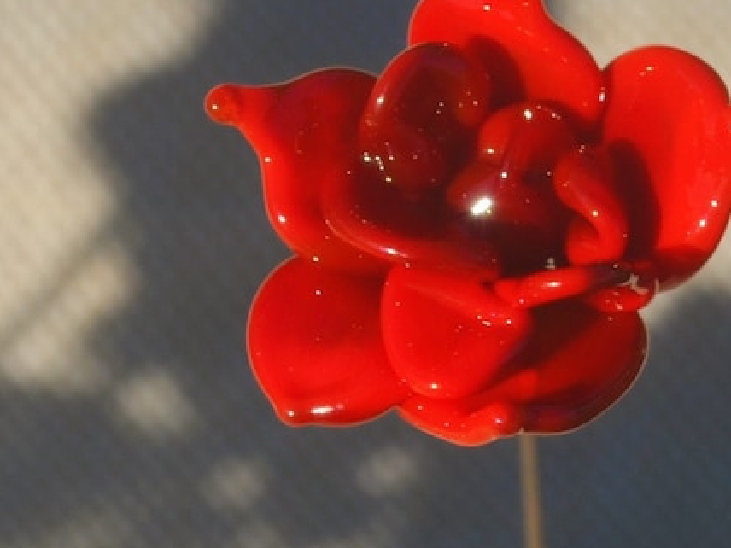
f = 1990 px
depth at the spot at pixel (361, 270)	146 mm
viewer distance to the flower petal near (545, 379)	140 mm
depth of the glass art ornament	143 mm
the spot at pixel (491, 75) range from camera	149 mm
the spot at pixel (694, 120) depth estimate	143 mm
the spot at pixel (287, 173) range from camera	141 mm
